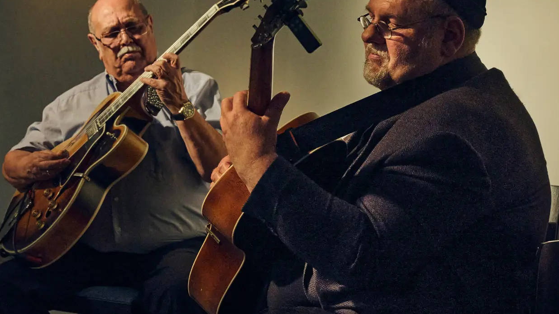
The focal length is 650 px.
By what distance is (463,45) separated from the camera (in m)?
1.46

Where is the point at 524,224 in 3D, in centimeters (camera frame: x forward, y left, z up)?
(126, -47, -13)

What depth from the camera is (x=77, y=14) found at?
3498mm

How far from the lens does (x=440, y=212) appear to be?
1.17 m

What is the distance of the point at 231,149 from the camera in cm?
129

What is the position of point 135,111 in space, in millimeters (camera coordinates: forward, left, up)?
(2216, 497, 159)

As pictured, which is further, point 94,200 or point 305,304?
point 94,200

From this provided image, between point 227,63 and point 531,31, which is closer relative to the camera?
point 531,31

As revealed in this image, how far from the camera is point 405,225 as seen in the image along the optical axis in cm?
116

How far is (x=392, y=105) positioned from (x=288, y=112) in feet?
5.24

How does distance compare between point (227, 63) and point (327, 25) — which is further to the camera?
point (227, 63)

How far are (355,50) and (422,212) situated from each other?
5.33ft

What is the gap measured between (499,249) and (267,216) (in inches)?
17.4

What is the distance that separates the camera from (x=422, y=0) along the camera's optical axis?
55.9 inches

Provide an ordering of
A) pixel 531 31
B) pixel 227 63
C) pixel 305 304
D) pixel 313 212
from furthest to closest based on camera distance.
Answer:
pixel 227 63, pixel 531 31, pixel 305 304, pixel 313 212

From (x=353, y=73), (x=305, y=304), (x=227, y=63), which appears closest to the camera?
(x=305, y=304)

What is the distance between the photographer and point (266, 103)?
1406 mm

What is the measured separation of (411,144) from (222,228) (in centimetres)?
59

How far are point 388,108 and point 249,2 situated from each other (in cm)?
195

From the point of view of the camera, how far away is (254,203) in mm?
1219

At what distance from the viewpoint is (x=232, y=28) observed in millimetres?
3246

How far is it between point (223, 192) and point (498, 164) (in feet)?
2.20

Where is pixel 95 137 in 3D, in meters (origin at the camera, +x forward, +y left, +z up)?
(2.19, 0.63, 0.07)
